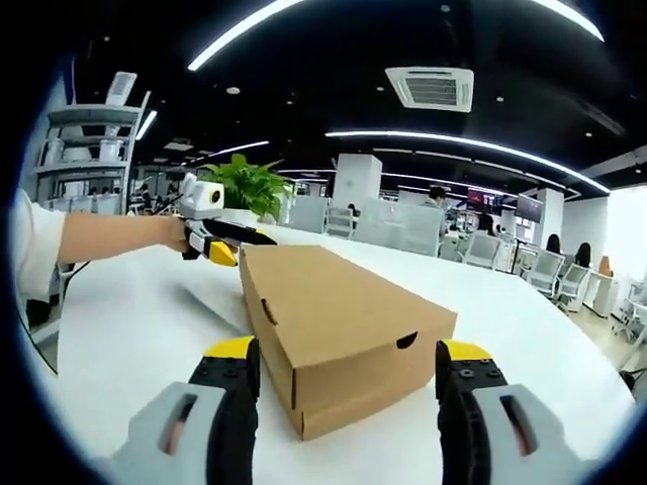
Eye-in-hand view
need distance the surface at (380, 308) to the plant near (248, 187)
I get 0.678 m.
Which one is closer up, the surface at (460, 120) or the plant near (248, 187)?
The plant near (248, 187).
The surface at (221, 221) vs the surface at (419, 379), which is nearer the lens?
the surface at (419, 379)
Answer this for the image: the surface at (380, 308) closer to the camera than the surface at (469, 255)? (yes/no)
Yes.
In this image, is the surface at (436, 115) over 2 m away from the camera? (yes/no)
Yes.
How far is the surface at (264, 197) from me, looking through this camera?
About 0.734 m.
